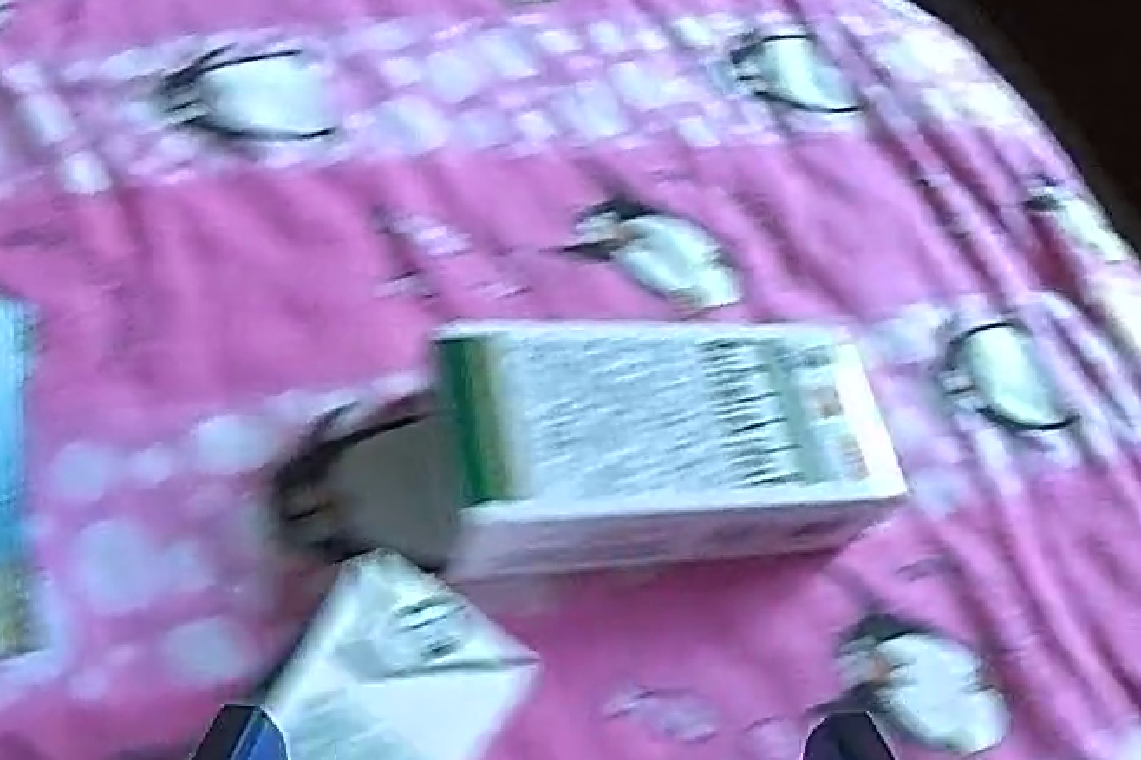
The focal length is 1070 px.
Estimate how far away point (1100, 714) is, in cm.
25.7
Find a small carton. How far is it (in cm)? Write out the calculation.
Position in the image: (600, 445)
Edge pixels: (661, 323), (680, 558)
Apparent size = √((680 − 661)² + (558 − 323)²) = 236 px
Physical size ≈ 5.5 cm
Depth = focal length × physical size / apparent size = 1070 × 5.5 / 236 = 24.9 cm
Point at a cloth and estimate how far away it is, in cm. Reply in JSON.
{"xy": [233, 193], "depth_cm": 27.4}
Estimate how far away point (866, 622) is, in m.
0.255
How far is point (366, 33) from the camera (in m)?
0.320
